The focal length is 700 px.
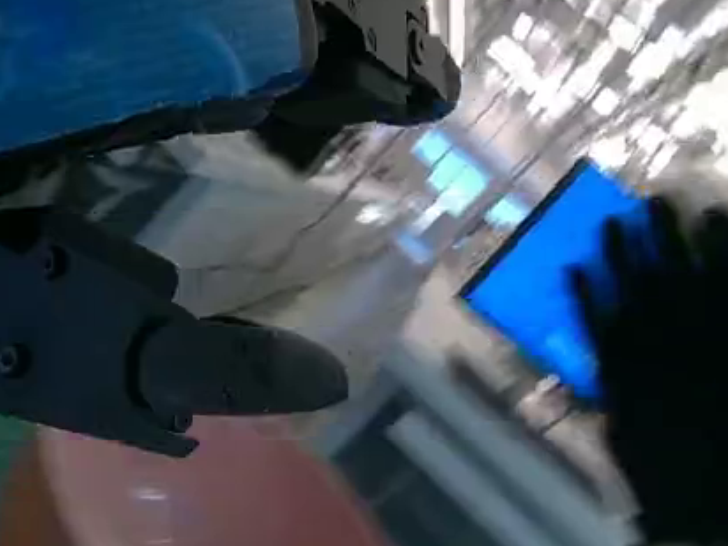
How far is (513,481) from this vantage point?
3.773 feet

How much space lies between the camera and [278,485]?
412 mm

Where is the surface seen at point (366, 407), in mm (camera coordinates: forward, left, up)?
(1184, -3, -229)

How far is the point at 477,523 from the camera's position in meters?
1.16

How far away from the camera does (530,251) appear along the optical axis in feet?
4.16

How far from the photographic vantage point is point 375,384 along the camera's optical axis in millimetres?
1178

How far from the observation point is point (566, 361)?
1288mm

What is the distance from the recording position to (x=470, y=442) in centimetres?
115.9

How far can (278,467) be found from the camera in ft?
1.36

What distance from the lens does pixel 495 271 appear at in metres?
1.27
